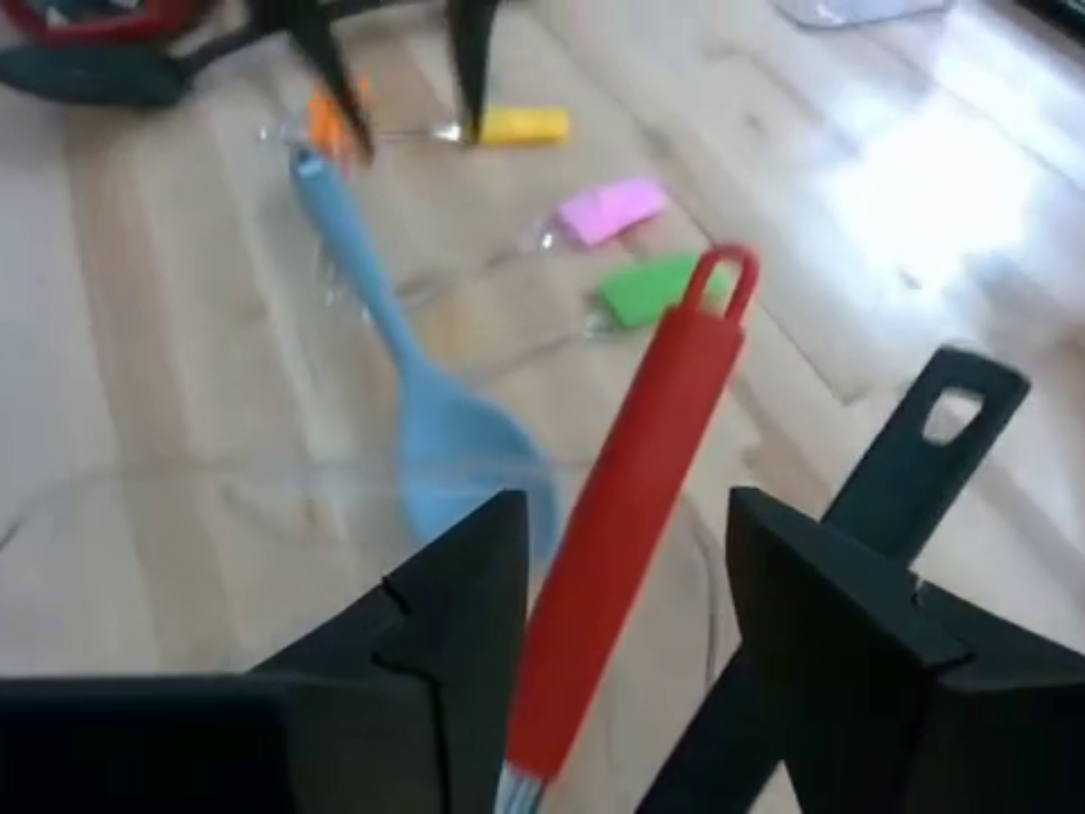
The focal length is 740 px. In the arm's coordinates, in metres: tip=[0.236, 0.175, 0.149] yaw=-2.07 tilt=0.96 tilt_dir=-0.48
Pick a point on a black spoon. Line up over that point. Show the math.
Black spoon: at (921, 466)
Going straight down, the gripper lands at: (620, 744)
Offset right in the image ≈ 0.073 m
Offset up in the image ≈ 0.044 m
Image right, in the arm's axes = (cos(yaw), sin(yaw)) = (cos(-2.07), sin(-2.07)) = (-0.479, -0.878)
Image up, in the arm's axes = (-sin(yaw), cos(yaw)) = (0.878, -0.479)
Move = offset right × image right + offset up × image up = 0.073 × (-0.479, -0.878) + 0.044 × (0.878, -0.479) = (0.004, -0.085) m
Goal = tip + move = (0.236, 0.175) + (0.004, -0.085) = (0.240, 0.090) m
Distance to move = √(0.004² + (-0.085)²) = 0.085 m
Lined up before moving (within 0.02 m)? 0.085 ≥ 0.02, so no
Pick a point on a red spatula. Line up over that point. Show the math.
Red spatula: at (613, 509)
Going straight down, the gripper lands at: (620, 744)
Offset right in the image ≈ -0.003 m
Offset up in the image ≈ 0.033 m
Image right, in the arm's axes = (cos(yaw), sin(yaw)) = (cos(-2.07), sin(-2.07)) = (-0.479, -0.878)
Image up, in the arm's axes = (-sin(yaw), cos(yaw)) = (0.878, -0.479)
Move = offset right × image right + offset up × image up = -0.003 × (-0.479, -0.878) + 0.033 × (0.878, -0.479) = (0.030, -0.013) m
Goal = tip + move = (0.236, 0.175) + (0.030, -0.013) = (0.266, 0.162) m
Distance to move = √(0.030² + (-0.013)²) = 0.033 m
Lined up before moving (within 0.02 m)? 0.033 ≥ 0.02, so no
